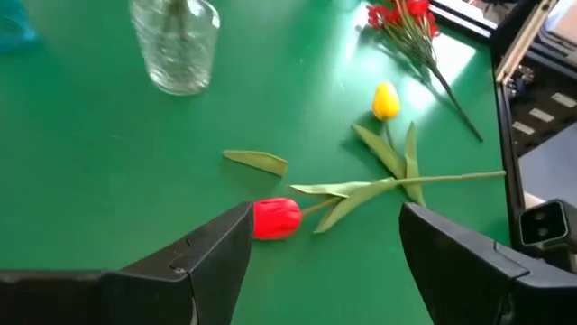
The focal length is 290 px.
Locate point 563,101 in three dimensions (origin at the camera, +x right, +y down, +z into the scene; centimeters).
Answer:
(56.6, -13.3, 60.1)

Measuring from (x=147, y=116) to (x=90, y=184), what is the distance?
0.270ft

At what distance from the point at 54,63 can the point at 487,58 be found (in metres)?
0.695

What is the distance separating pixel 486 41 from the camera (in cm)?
59.1

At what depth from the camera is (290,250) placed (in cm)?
25.0

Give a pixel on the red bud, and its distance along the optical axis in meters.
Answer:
[274,218], 0.235 meters

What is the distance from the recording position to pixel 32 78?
0.885 ft

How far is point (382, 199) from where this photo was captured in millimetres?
307

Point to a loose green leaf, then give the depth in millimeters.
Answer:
(257, 162), 280 millimeters

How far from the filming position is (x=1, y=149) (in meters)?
0.229

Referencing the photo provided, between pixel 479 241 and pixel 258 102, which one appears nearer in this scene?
pixel 479 241

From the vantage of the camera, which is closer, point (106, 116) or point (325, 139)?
point (106, 116)

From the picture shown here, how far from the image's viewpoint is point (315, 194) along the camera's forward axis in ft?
0.942

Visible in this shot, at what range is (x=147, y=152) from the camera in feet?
0.860

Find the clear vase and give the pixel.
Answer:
(176, 45)

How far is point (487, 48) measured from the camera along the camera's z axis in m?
0.597

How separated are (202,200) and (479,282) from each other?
8.93 inches

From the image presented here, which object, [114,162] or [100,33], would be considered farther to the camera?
[100,33]

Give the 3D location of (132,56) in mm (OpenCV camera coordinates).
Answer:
(-174, -120, 318)

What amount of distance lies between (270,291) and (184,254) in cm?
17.9
